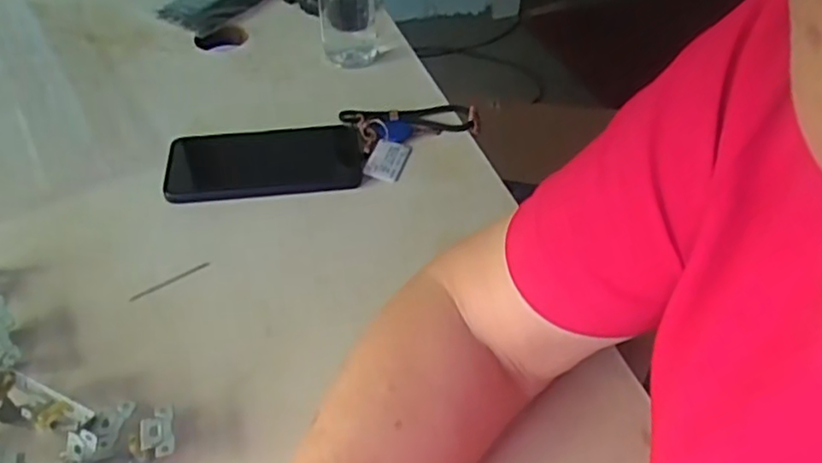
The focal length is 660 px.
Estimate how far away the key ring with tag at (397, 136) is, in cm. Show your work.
Edges: (339, 120), (478, 112)
Physical size: about 12.8 cm
Size in the image = sqrt((478 - 339)^2 + (120 - 112)^2) = 139 px
Distance = focal length * physical size / size in the image = 660 * 12.8 / 139 = 60.8 cm
